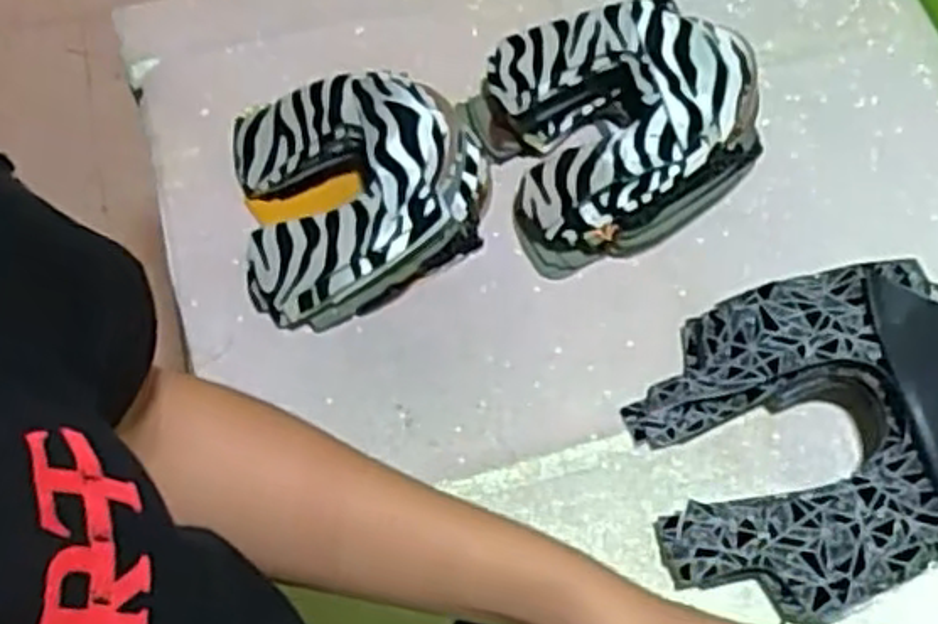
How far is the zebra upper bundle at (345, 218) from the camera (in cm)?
68.0
